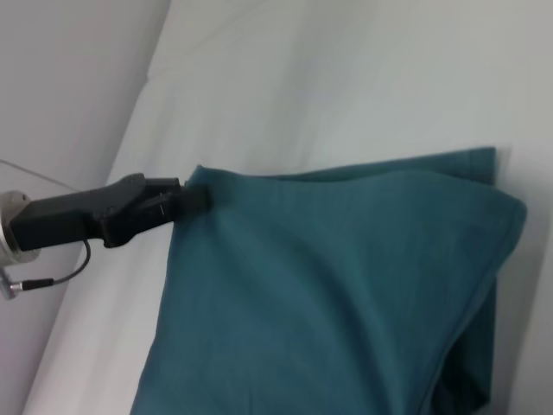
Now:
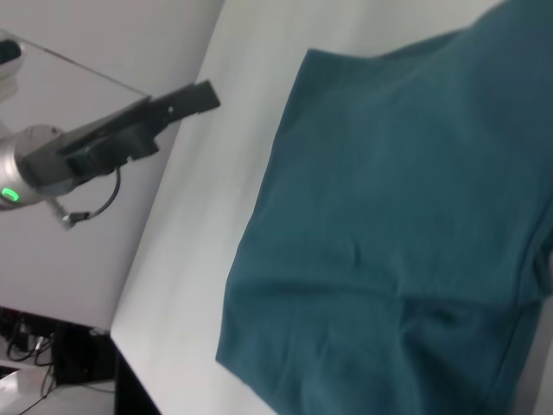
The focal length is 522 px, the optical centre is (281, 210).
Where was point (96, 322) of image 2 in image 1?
out of view
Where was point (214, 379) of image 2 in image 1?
out of view
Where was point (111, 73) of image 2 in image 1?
[19, 160]
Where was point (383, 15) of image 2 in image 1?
[290, 130]
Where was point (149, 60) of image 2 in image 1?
[61, 147]
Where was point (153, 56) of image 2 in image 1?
[65, 143]
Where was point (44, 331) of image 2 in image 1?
out of view
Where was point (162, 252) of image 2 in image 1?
[70, 356]
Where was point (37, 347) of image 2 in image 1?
out of view
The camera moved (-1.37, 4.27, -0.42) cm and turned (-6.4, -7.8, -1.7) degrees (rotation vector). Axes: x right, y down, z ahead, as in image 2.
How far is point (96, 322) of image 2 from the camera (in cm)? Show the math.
Same point in image 1: out of view, so can't triangulate
Depth ≈ 86.3 cm
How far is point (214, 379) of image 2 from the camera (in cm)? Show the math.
Same point in image 1: out of view, so can't triangulate
Depth ≈ 45.6 cm
